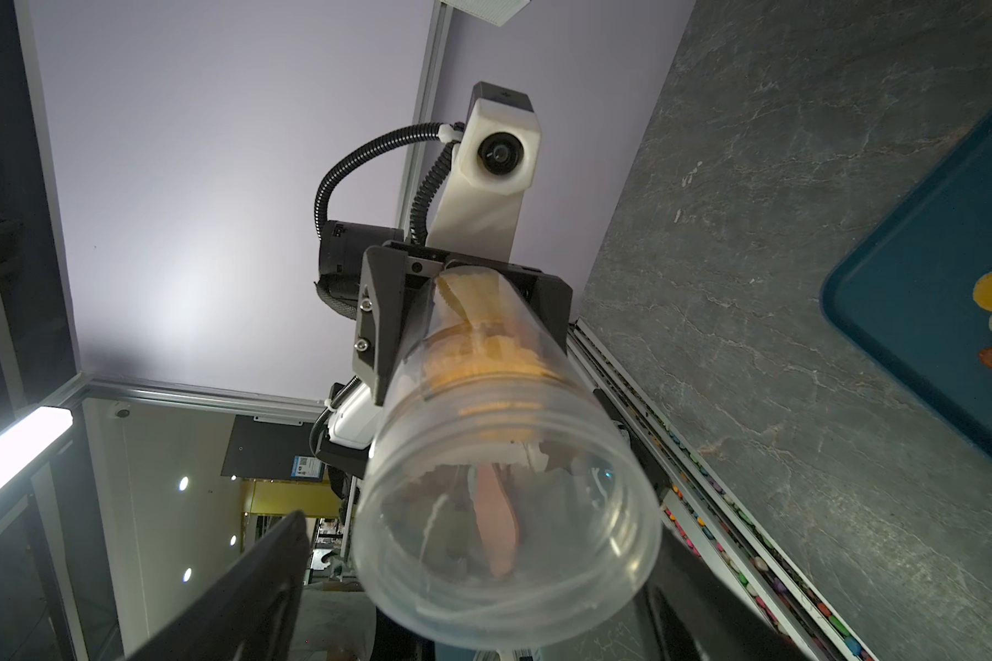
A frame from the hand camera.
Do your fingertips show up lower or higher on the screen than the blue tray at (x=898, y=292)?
In the photo, the fingertips appear lower than the blue tray at (x=898, y=292).
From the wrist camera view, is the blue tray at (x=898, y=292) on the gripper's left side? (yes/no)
no
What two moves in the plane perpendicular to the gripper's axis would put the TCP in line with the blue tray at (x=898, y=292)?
Move the gripper 0.343 m right and 0.025 m down.
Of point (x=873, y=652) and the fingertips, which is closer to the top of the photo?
The fingertips are nearer the top of the photo than point (x=873, y=652).
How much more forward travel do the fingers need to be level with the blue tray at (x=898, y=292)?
About 0.214 m along the axis.
